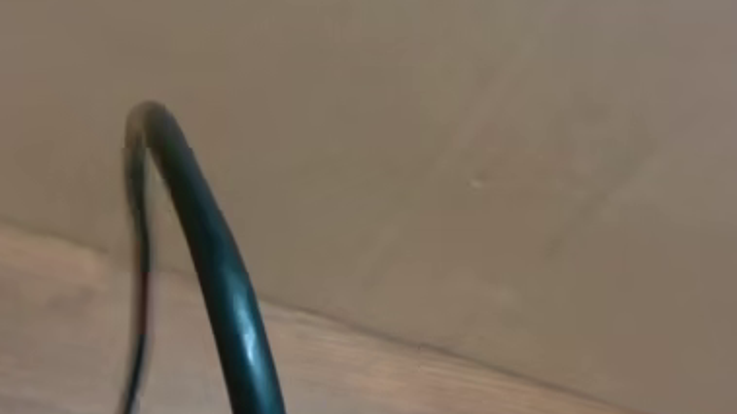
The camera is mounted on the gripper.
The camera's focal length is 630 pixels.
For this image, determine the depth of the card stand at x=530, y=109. not in the image
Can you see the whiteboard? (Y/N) N
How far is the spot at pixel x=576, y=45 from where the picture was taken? 17.6 inches
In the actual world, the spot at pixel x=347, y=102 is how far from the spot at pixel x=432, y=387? 13.0 inches
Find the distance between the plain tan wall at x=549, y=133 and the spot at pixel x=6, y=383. 18.5 inches
